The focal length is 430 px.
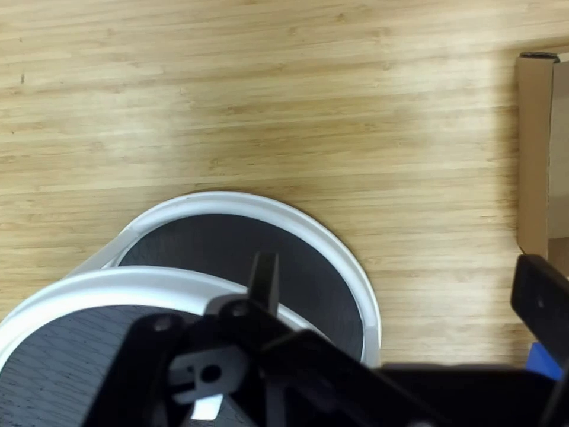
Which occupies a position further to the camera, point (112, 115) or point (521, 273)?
point (112, 115)

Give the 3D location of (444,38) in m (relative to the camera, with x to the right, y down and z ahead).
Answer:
(0.132, -0.144, 0.350)

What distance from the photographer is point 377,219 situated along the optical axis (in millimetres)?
413

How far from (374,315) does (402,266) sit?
0.056 meters

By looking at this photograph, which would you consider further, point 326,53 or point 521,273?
point 326,53

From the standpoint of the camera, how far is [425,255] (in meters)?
0.417

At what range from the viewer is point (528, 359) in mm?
412

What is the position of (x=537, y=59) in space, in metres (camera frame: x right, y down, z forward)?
(0.185, -0.113, 0.305)

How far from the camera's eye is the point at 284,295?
0.432 metres

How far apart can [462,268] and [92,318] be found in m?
0.322

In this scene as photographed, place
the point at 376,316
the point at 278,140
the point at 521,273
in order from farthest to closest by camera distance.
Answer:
1. the point at 376,316
2. the point at 278,140
3. the point at 521,273

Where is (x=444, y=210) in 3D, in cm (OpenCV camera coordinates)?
(15.0, -0.3, 39.8)

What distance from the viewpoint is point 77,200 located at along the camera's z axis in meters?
0.457

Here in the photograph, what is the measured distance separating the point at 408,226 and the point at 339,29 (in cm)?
18.7

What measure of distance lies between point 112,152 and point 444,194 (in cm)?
31.7

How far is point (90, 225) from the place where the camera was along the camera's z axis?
1.528ft

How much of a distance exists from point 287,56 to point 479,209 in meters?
0.222

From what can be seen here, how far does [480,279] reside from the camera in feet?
1.361

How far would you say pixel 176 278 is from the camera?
0.260 meters

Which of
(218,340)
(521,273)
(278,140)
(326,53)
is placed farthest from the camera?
(278,140)

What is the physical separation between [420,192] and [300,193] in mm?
113

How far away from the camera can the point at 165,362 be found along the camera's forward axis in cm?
9.6

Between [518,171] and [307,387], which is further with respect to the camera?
[518,171]
